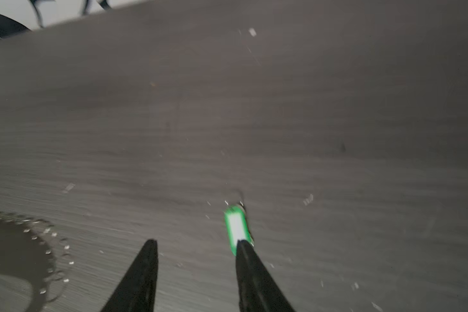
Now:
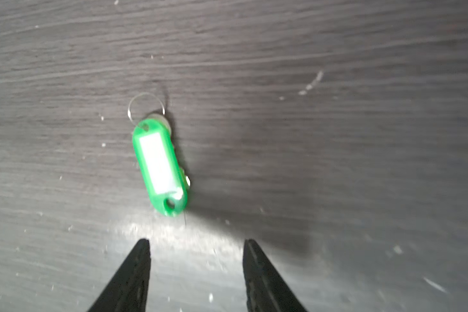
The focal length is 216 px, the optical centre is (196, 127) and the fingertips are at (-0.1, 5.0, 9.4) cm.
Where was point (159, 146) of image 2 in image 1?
[239, 220]
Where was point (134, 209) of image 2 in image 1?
[219, 255]
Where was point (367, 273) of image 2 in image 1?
[343, 299]
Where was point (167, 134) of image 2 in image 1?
[243, 214]
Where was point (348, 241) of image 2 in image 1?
[333, 280]
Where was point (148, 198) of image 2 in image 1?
[229, 247]
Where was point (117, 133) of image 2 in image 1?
[216, 211]
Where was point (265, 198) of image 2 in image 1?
[291, 253]
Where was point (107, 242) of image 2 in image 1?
[201, 275]
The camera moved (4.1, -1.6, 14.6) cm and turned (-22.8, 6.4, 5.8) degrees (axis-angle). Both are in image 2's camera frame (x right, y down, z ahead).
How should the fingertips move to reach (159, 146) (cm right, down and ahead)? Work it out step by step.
In image 1: (239, 220)
Lens distortion: small
Without the rotation = (239, 220) rotated by (22.8, -6.4, -5.8) degrees = (216, 125)
Disparity in x = 216 - 159 = 57 px
Pixels from centre = 216 - 196 = 20 px
Depth = (focal length · move right - pixels from centre · move ahead) / disparity = (216 · 4.1 - 20 · 14.6) / 57 = (885.6 - 292) / 57 = 593.6 / 57 = 10.4 cm
Right of the camera = (x - centre x) · depth / focal length = (159 - 196) · 10.4 / 216 = -1.8 cm
Down from the camera = (y - centre y) · depth / focal length = (146 - 127) · 10.4 / 216 = 0.9 cm
Offset = (right, down, depth) - fingertips = (-1.8, 0.9, 10.4) - (-0.1, 5.0, 9.4) = (-1.7, -4.1, 1.0) cm
Would closing now pinch that exact spot? no
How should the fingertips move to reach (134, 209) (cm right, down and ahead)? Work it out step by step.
In image 1: (219, 255)
Lens distortion: small
Without the rotation = (219, 255) rotated by (22.8, -6.4, -5.8) degrees = (200, 155)
Disparity in x = 200 - 134 = 66 px
Pixels from centre = 200 - 196 = 4 px
Depth = (focal length · move right - pixels from centre · move ahead) / disparity = (216 · 4.1 - 4 · 14.6) / 66 = (885.6 - 58.4) / 66 = 827.2 / 66 = 12.5 cm
Right of the camera ≈ -3.6 cm
Down from the camera ≈ 4.5 cm
Offset = (right, down, depth) - fingertips = (-3.6, 4.5, 12.5) - (-0.1, 5.0, 9.4) = (-3.5, -0.5, 3.1) cm
Would closing now pinch that exact spot? no
